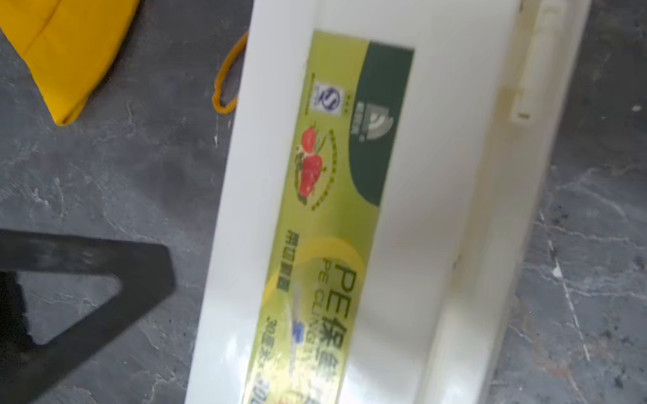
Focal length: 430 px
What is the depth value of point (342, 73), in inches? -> 4.4 in
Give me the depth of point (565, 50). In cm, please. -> 9.3 cm
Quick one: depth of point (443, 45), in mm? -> 98 mm
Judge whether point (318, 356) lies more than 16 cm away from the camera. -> no
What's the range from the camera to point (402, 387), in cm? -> 10.9 cm
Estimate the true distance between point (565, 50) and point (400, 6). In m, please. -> 0.042 m
